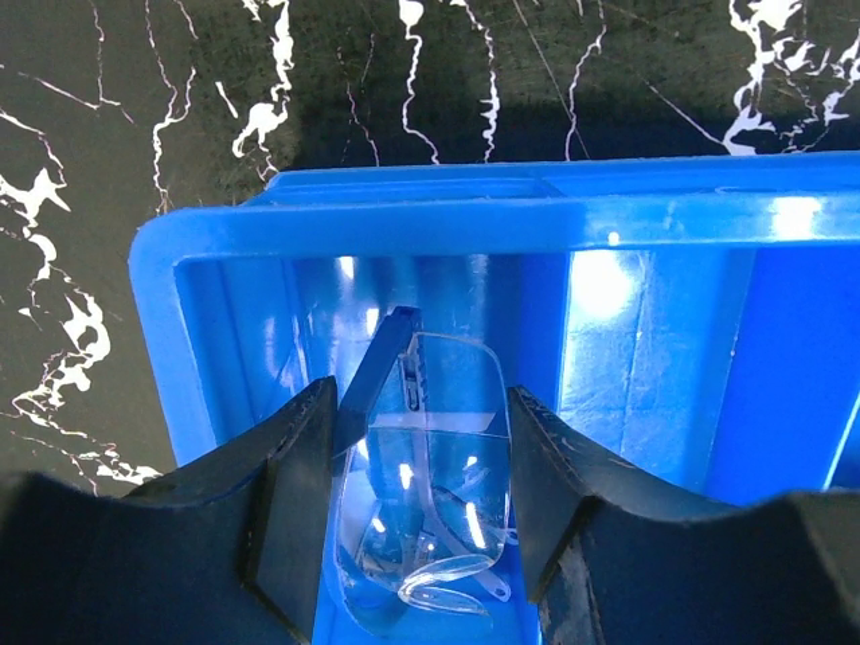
In this image, the blue divided bin seen at [669, 298] sits on the gripper's right.
The forward offset of the blue divided bin seen at [669, 298] from the gripper's fingertips along the approach axis is 2.0 in.
